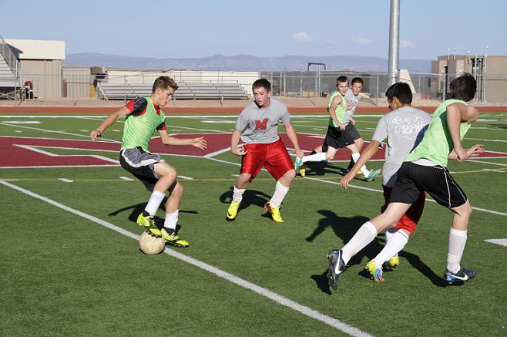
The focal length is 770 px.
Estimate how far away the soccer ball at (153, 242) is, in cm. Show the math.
Edges: (138, 242), (165, 242)
True size ≈ 28.5 cm
Size in pixels = 165 - 138 = 27 px
Depth = focal length * true size / size in pixels = 770 * 28.5 / 27 = 812.8 cm
